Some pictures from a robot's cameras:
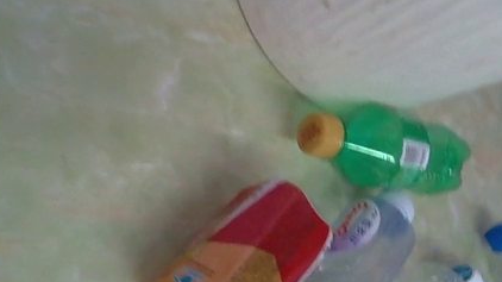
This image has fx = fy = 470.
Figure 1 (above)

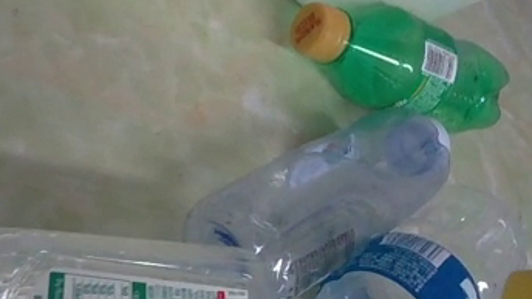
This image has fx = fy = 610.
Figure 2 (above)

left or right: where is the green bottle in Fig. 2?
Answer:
Right
